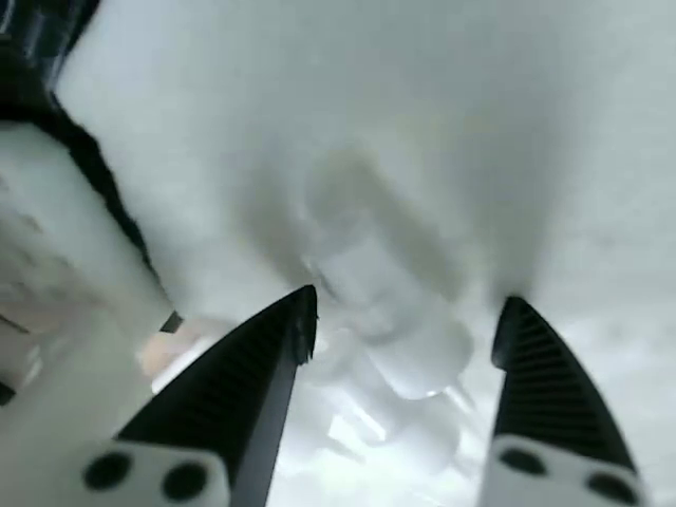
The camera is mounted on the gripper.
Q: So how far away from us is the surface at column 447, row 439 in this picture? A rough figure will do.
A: Roughly 0.14 meters.
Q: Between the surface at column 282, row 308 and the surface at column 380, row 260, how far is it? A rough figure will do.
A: Around 0.03 meters.
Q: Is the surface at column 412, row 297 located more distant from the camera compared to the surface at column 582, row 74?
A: Yes
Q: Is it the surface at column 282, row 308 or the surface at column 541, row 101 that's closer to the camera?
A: The surface at column 541, row 101 is in front.
